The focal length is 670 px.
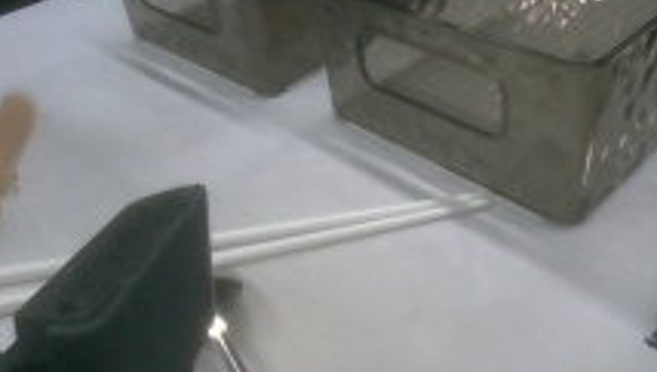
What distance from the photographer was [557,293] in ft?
0.805

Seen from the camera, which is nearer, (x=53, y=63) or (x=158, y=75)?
(x=158, y=75)

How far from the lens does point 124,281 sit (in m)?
0.076

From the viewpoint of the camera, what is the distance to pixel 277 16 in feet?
1.196

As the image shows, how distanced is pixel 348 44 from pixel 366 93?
0.026 metres

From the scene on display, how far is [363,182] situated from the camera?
1.028ft

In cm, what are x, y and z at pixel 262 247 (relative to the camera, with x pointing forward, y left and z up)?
(28.7, 2.7, -2.6)

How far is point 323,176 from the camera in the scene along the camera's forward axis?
1.056 feet

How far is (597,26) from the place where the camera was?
0.403 meters

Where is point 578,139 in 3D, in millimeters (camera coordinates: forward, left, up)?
(244, -94, 17)

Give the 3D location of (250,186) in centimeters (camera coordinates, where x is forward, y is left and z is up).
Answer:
(32.4, 3.7, 0.0)

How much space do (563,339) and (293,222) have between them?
0.125 m

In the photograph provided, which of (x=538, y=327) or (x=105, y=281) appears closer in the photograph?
(x=105, y=281)

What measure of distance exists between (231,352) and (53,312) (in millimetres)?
170

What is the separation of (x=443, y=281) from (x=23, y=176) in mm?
228

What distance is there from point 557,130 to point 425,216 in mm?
70

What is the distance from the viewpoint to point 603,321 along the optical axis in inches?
9.14

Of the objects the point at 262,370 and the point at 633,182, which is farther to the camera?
the point at 633,182

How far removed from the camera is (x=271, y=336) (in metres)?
0.249

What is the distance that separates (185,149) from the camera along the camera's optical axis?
35.5 cm

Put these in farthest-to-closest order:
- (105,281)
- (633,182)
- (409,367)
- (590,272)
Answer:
(633,182), (590,272), (409,367), (105,281)

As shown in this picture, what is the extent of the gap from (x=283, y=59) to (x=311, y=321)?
0.584 ft

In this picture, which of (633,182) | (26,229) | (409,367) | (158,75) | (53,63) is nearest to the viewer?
(409,367)
